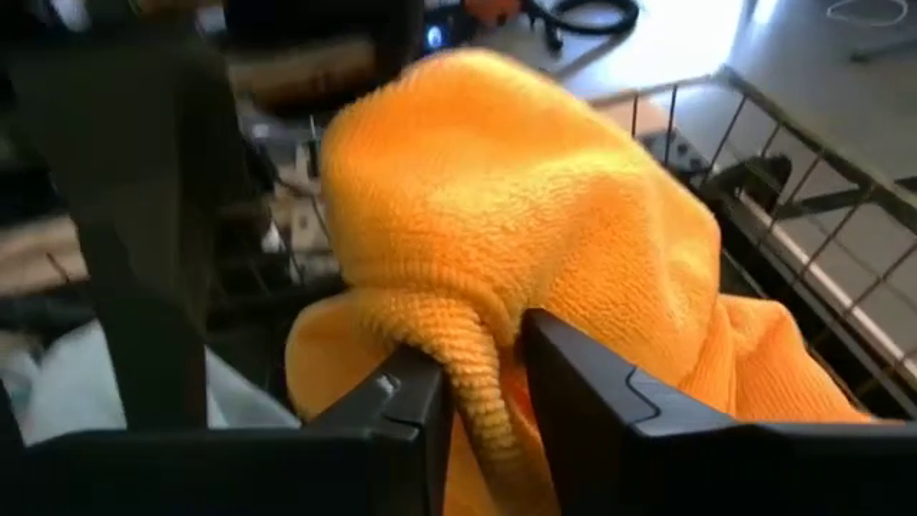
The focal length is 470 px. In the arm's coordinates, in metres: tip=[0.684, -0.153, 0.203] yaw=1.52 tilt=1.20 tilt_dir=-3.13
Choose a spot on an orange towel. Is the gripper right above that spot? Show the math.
Orange towel: at (480, 409)
Spot straight below the gripper: (502, 338)
Gap right in the picture ≈ -0.005 m
Gap up in the picture ≈ -0.023 m
Picture right, in the arm's axes = (cos(yaw), sin(yaw)) = (cos(1.52), sin(1.52)) = (0.051, 0.999)
Picture up, in the arm's axes = (-sin(yaw), cos(yaw)) = (-0.999, 0.051)
Move = gap right · picture right + gap up · picture up = -0.005 · (0.051, 0.999) + (-0.023) · (-0.999, 0.051) = (0.023, -0.006) m
New position = tip + move = (0.684, -0.153) + (0.023, -0.006) = (0.707, -0.159) m
Distance to move = √(0.023² + (-0.006)²) = 0.024 m
Lined up (within 0.02 m)? 0.024 ≥ 0.02, so no
